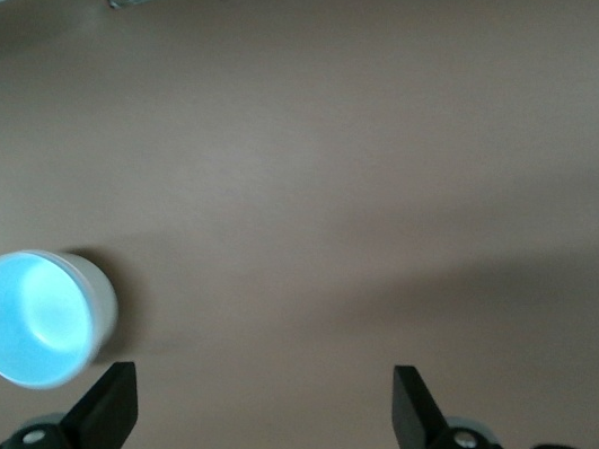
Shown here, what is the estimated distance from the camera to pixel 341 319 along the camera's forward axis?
0.398m

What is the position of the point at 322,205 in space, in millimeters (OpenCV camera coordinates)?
(20, -17, 390)

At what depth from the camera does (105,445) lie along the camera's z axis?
12.6 cm

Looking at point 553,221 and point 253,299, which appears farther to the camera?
point 253,299

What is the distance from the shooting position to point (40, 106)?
422mm

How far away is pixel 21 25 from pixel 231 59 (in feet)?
0.711

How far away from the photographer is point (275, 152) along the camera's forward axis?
0.391 meters

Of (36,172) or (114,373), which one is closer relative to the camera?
(114,373)

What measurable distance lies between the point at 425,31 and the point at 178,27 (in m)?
0.219

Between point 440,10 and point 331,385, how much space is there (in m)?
0.341

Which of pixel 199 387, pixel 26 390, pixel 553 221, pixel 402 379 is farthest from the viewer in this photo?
pixel 26 390

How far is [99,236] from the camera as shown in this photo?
1.401 feet

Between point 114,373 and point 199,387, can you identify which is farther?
point 199,387

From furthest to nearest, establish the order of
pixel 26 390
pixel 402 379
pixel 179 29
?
pixel 26 390, pixel 179 29, pixel 402 379

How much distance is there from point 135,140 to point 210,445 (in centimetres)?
30.5

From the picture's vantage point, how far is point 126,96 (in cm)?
40.8

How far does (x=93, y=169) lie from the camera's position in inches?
16.56

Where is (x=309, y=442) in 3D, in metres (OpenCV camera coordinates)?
(0.010, 0.206, 0.415)

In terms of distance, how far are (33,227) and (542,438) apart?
0.516 meters

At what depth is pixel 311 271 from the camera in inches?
15.65

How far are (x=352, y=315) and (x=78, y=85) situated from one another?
1.113 feet

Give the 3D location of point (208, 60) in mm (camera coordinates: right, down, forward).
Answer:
(-83, -149, 392)

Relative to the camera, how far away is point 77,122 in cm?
41.8
